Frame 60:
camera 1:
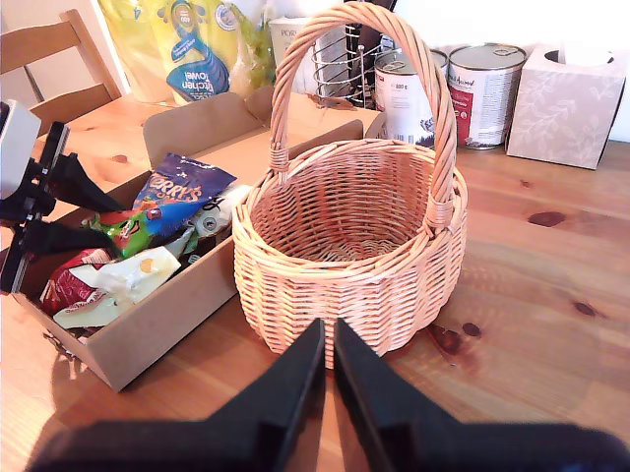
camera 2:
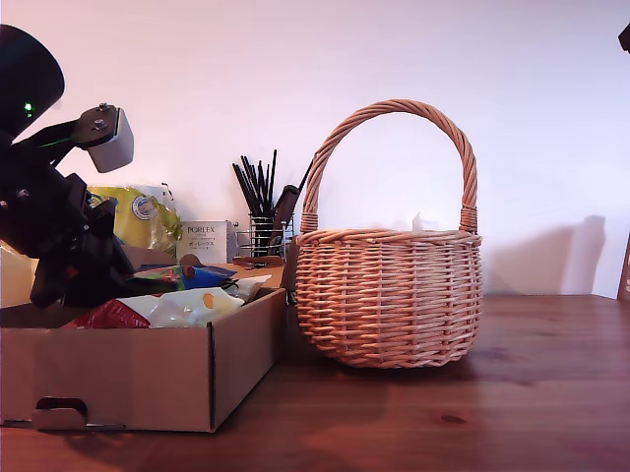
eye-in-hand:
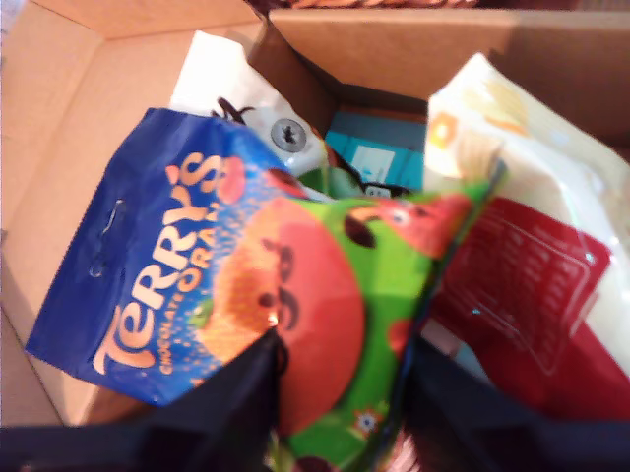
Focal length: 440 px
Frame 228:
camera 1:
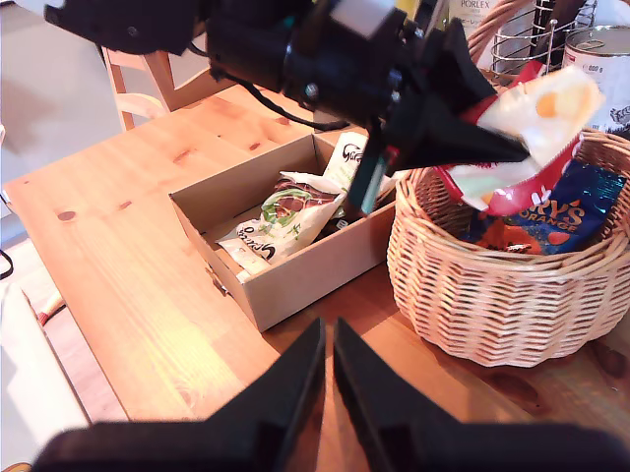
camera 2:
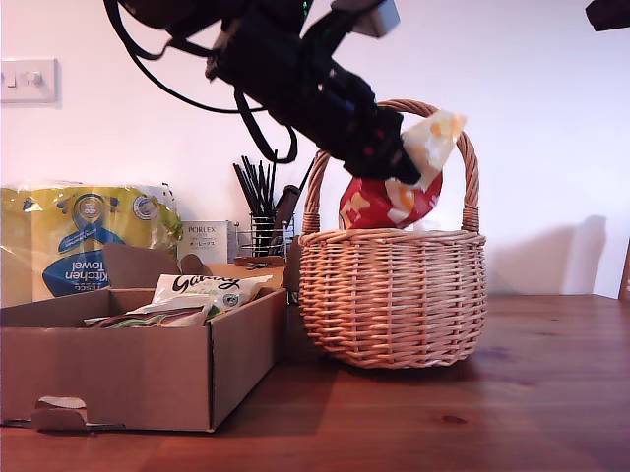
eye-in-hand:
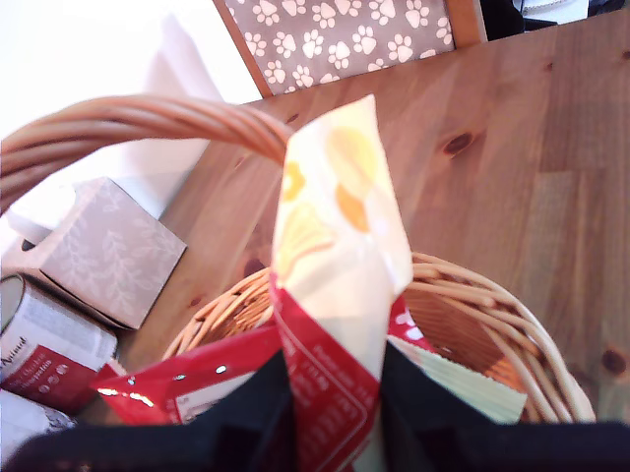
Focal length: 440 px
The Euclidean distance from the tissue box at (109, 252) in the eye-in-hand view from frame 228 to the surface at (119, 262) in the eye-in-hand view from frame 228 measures 1.6 cm.
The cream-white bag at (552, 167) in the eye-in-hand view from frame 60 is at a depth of 10.3 cm.
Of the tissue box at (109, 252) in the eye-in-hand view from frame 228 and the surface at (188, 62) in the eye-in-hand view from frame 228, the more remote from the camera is the surface at (188, 62) in the eye-in-hand view from frame 228.
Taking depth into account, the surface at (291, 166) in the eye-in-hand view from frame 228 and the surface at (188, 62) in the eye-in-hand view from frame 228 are 63.9 cm apart.
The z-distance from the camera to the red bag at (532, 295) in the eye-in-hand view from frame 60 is 10.2 cm.
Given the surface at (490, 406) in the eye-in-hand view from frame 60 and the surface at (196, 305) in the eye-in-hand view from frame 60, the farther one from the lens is the surface at (196, 305) in the eye-in-hand view from frame 60.
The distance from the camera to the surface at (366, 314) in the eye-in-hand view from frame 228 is 9.3 cm.
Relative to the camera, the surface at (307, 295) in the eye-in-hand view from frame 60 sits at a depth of 10.1 cm.
